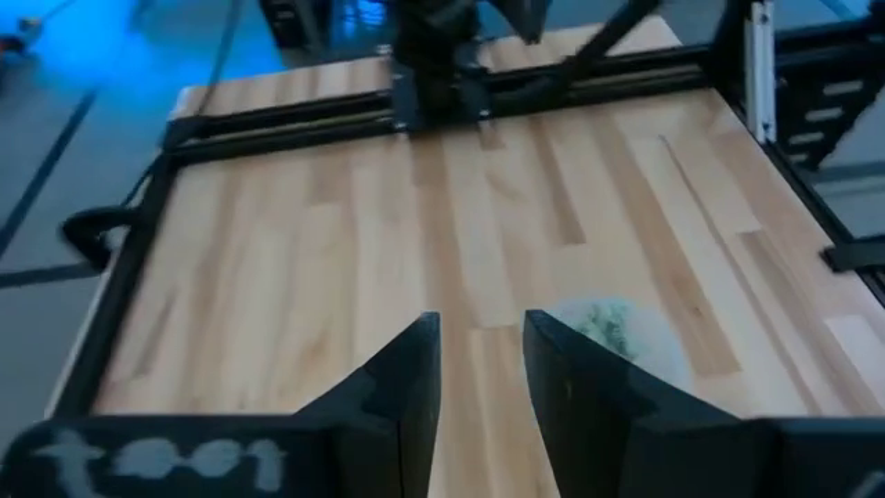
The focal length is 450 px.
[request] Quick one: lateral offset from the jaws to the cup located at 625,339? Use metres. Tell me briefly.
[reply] 0.117 meters right, approximately.
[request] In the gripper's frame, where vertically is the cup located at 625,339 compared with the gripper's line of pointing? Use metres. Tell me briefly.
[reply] 0.109 meters down.
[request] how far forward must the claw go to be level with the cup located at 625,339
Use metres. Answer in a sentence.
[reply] It's 0.181 meters.
